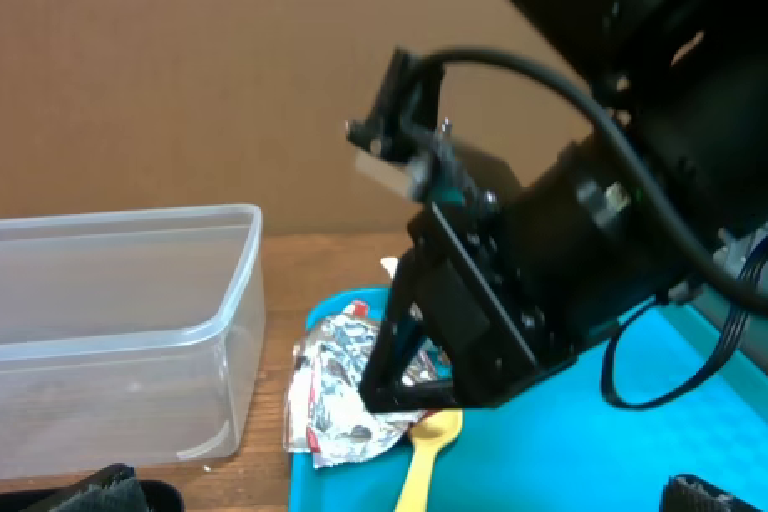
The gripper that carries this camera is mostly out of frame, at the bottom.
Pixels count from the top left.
what's the forward distance to the crinkled silver-and-red foil wrapper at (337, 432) from the fingertips along the gripper's axis
Measure in m. Format: JSON
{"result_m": 0.172}

State the lateral offset of the crinkled silver-and-red foil wrapper with respect to the gripper tips. Measure in m. Format: JSON Use signs: + is right.
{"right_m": -0.038}

